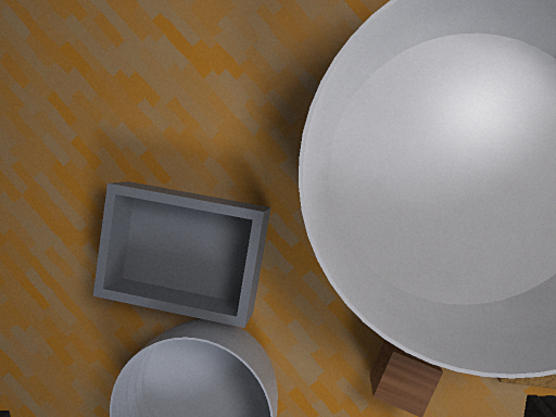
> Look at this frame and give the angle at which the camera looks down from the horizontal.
About 81 degrees.
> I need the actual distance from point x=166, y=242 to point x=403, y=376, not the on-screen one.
About 23.1 centimeters.
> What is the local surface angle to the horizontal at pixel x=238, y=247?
About 0 degrees.
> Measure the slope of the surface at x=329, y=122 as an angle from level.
About 75 degrees.
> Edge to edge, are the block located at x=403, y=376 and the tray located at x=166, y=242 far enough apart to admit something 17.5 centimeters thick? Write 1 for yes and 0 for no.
0
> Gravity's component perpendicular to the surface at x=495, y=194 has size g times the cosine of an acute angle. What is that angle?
About 0 degrees.
